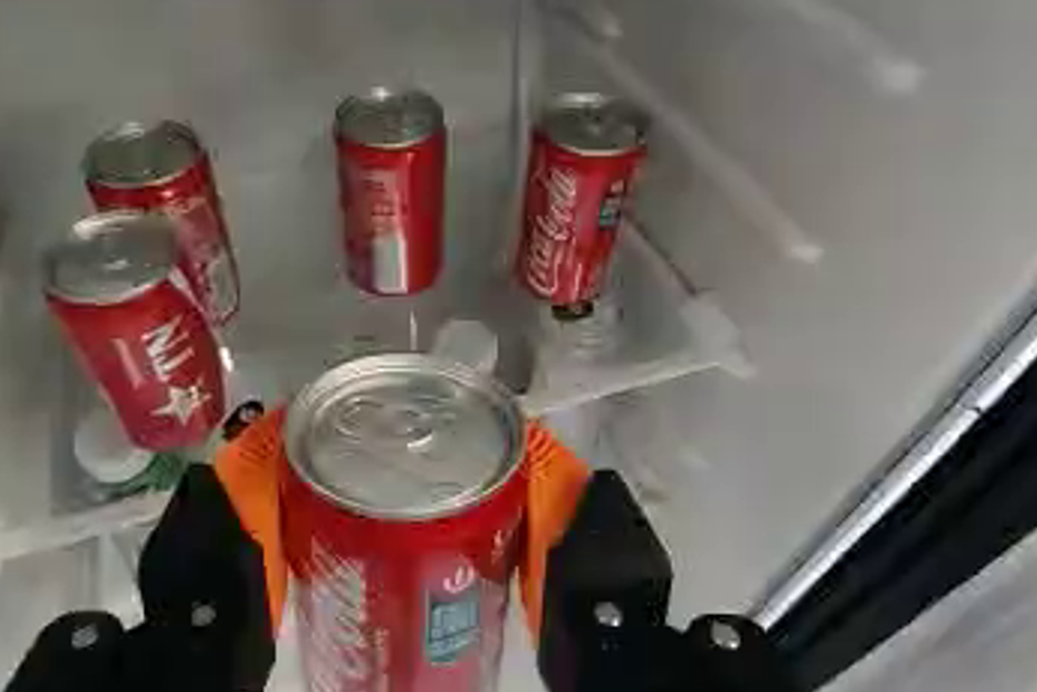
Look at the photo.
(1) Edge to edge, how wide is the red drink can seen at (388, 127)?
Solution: 5.9 cm
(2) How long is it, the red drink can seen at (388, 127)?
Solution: 11.6 cm
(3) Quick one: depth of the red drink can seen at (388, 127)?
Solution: 38.6 cm
